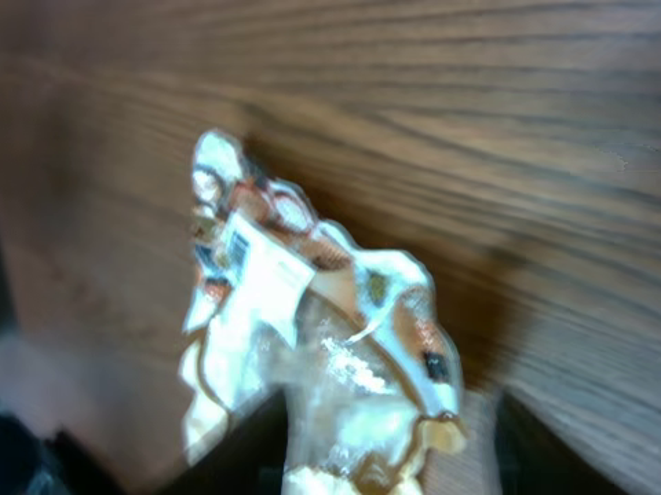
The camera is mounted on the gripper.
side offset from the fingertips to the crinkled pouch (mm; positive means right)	-28
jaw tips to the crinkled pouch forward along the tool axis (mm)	64
